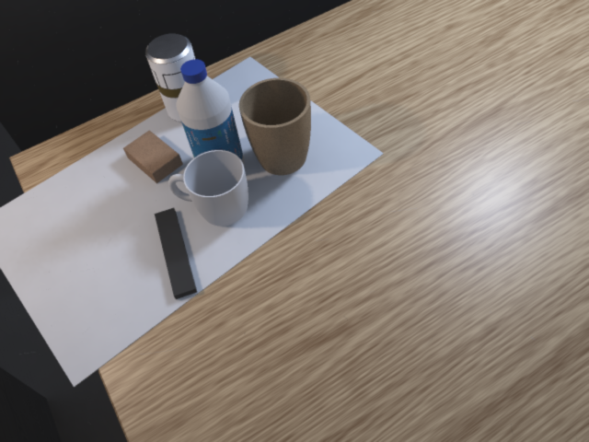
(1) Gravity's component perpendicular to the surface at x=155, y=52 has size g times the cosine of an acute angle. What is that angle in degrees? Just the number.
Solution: 1
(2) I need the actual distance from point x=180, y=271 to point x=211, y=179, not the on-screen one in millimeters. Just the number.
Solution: 141
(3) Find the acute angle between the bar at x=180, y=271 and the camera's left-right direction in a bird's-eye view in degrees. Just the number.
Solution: 71
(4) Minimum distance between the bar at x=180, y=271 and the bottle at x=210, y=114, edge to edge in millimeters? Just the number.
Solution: 67
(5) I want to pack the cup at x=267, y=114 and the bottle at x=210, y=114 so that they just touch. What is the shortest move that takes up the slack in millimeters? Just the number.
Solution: 10
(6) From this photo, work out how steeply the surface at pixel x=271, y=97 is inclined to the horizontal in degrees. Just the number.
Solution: 87
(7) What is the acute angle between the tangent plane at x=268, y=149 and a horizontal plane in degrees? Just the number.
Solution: 85
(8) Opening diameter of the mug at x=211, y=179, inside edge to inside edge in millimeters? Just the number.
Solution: 75
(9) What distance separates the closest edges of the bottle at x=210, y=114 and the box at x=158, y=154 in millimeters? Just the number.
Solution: 23
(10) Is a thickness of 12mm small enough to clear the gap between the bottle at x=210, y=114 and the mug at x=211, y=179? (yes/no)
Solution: no
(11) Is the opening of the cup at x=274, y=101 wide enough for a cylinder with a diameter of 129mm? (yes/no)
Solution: no
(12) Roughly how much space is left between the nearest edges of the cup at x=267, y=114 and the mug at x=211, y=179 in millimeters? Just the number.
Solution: 33
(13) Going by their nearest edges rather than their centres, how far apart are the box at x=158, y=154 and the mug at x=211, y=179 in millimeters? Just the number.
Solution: 54
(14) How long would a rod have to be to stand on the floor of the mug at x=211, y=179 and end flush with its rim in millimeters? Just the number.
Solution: 71
